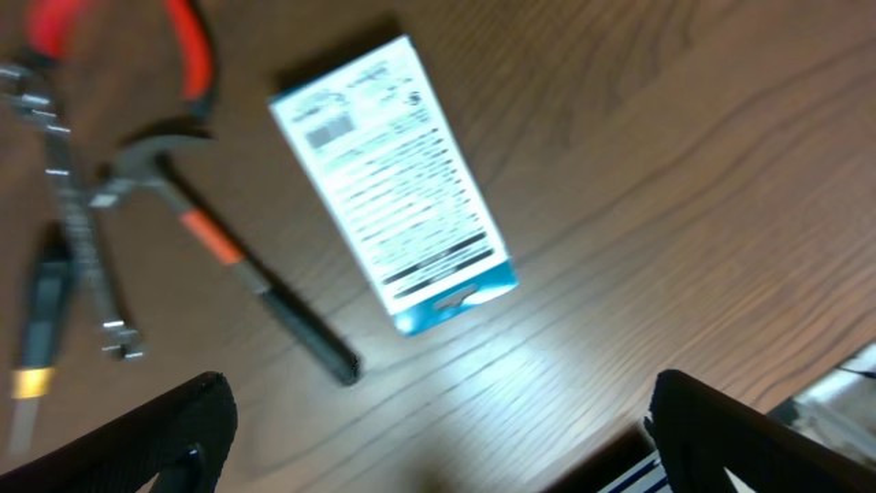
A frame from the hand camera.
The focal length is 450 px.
Query: Check whether the screwdriver sits less than 5 inches away from the jaw tips. (Y/N)
Result: N
Query: In the approach direction, what's the distance between the fingertips and the silver wrench? Reply in plain English.
Result: Looks like 6.1 inches.
Query: To get the tool pointing straight at the hammer, which way do I go and by how much? Reply in plain English.
Result: Jog 6.1 inches left and 0.5 inches up.
Query: Distance from the jaw tips to the hammer along the approach axis? Reply in plain English.
Result: 6.1 inches from the fingertips.
Query: The silver wrench, left or right of the fingertips, and how much? Reply in plain English.
Result: Something like 7.9 inches left.
